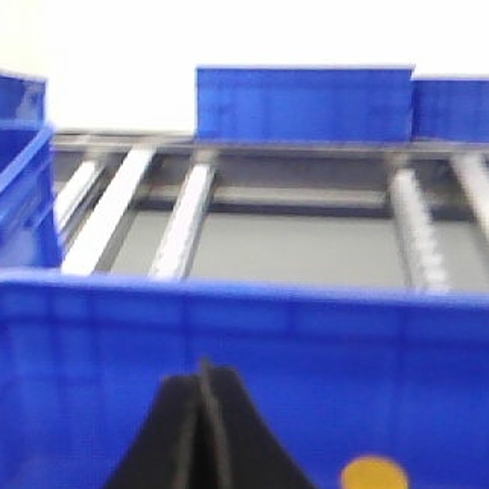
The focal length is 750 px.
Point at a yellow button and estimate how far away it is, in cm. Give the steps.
Pixel: (374, 479)
Edge pixels: (342, 487), (407, 487)
Apparent span = 407 - 342 = 65 px
True span ≈ 3.7 cm
Depth = focal length * true span / apparent span = 750 * 3.7 / 65 = 42.7 cm
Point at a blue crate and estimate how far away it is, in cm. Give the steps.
Pixel: (245, 104)
Edge pixels: (198, 105), (410, 105)
Apparent span = 410 - 198 = 212 px
True span ≈ 41.7 cm
Depth = focal length * true span / apparent span = 750 * 41.7 / 212 = 147.5 cm
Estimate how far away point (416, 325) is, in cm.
46.8
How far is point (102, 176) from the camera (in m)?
1.167
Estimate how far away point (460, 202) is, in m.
1.096
